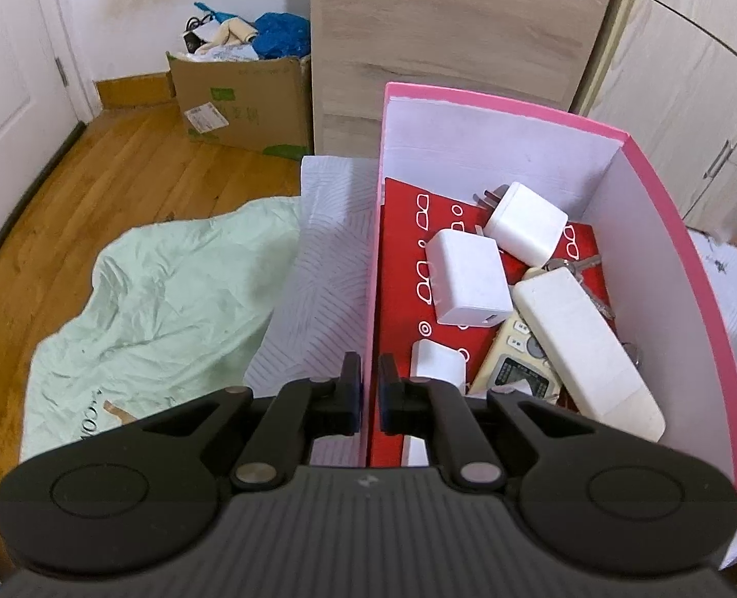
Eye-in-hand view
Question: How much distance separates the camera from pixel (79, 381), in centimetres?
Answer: 49.8

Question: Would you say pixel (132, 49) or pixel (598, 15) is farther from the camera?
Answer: pixel (132, 49)

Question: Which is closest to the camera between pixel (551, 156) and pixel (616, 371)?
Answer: pixel (616, 371)

